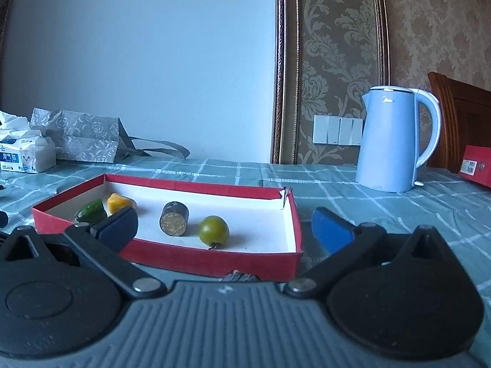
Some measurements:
Compared with 50 mm, is the yellow-green fruit @ [213, 231] narrower?
yes
From the red-rimmed white tray @ [264, 243] to the yellow-green fruit @ [213, 231]: what is the 3D move in camera-relative left/right, up/down and forward/back?
left 60 mm, up 22 mm, back 18 mm
